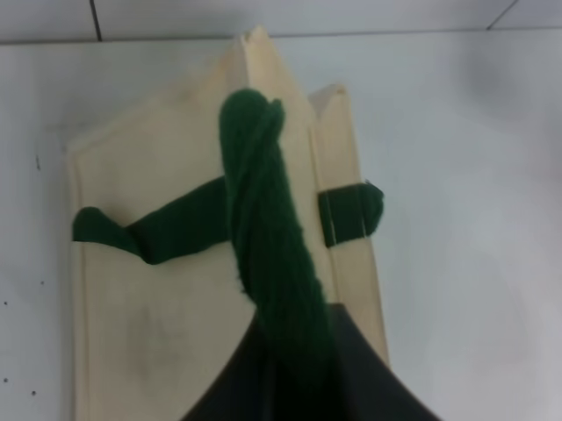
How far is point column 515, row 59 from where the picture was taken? 58 centimetres
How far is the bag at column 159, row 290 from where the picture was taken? 45 centimetres
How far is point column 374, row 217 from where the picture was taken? 51 centimetres
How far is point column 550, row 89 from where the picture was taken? 58 centimetres
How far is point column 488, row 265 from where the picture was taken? 53 centimetres
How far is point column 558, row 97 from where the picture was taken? 58 centimetres
